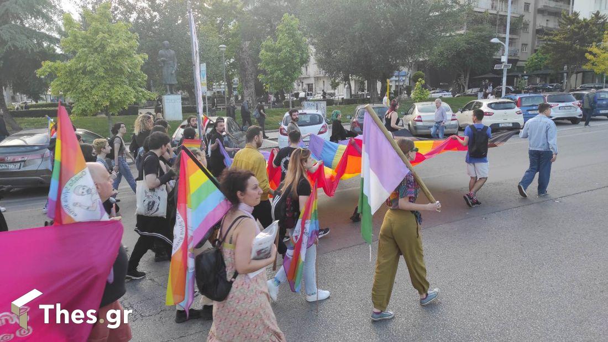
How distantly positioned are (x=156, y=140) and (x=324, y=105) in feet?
61.0

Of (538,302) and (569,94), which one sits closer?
(538,302)

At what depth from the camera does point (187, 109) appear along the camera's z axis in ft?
98.7

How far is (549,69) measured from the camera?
176 feet

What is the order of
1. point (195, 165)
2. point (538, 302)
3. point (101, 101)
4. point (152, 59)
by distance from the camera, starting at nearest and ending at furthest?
point (195, 165) < point (538, 302) < point (101, 101) < point (152, 59)

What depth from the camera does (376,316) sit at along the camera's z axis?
387 centimetres

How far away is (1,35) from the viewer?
19.9 m

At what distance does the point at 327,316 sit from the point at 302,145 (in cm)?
413

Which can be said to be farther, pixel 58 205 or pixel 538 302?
pixel 538 302

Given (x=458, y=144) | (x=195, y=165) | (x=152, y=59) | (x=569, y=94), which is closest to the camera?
(x=195, y=165)

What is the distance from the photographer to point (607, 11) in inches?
2263

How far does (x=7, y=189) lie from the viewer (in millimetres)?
5578

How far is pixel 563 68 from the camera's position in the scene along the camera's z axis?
50281mm

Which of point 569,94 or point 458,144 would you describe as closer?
point 458,144

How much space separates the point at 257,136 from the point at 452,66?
53496 mm

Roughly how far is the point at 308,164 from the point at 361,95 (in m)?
42.0

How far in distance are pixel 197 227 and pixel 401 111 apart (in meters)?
27.8

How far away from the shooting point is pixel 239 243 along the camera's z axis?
259cm

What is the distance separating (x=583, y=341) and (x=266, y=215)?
11.0ft

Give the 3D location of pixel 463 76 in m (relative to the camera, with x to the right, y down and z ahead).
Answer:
(21.37, -12.67, 57.12)

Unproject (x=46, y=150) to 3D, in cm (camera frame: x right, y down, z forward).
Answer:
(-583, -48, 966)

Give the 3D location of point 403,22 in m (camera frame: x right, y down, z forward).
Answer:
(6.55, -9.82, 28.14)

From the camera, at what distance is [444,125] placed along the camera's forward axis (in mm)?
16172
